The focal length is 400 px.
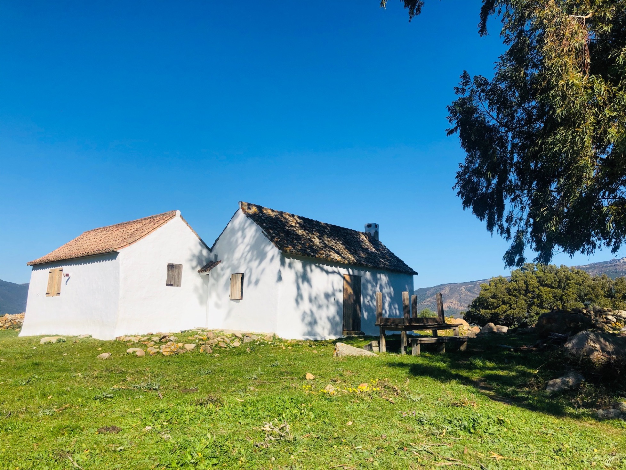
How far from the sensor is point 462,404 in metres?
7.04

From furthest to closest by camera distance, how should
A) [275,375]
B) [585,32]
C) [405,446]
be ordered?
[585,32] > [275,375] > [405,446]

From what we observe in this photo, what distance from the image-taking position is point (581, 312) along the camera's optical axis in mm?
18719

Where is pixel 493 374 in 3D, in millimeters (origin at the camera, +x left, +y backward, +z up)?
(-4517, -10094, -3473)

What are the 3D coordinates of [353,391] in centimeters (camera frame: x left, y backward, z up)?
(-78, -782, -304)

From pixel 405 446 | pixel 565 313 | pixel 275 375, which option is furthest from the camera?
pixel 565 313

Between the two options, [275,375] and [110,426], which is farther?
[275,375]

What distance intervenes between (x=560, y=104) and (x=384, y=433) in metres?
9.95

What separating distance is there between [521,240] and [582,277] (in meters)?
21.2

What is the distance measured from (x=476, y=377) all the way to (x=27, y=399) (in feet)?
31.0

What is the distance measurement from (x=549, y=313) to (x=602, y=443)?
1087 centimetres

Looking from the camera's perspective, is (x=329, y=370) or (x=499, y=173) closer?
(x=329, y=370)

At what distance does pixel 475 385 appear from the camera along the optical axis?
903cm

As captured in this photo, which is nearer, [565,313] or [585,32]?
[585,32]

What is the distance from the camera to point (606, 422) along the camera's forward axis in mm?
6395

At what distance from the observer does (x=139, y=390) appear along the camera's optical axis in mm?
7797

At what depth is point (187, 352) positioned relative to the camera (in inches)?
514

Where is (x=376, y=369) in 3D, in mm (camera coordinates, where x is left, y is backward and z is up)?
(-1619, -10234, -3407)

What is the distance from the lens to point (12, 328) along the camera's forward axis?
89.4 ft

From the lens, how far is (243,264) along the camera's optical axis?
1941cm

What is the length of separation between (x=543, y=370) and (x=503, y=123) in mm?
9906

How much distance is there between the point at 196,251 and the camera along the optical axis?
20.4 m

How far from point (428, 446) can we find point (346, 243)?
17800 mm
